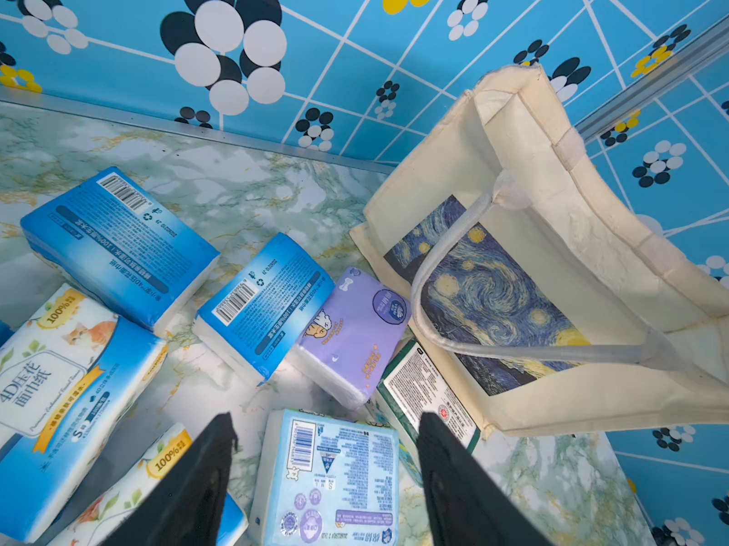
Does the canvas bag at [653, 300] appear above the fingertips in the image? Yes.
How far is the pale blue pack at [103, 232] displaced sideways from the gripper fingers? Something like 19.0 centimetres to the left.
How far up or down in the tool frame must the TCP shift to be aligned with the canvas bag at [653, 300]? In the gripper's own frame, the vertical correction needed to align with the canvas bag at [653, 300] is 10.9 centimetres down.
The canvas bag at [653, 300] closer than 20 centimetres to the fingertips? no
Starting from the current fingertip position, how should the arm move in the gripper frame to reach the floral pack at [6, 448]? It's 19.7 centimetres to the left, 9.9 centimetres down and 5.8 centimetres forward.
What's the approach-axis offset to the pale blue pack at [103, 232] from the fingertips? The pale blue pack at [103, 232] is 18.6 centimetres ahead.
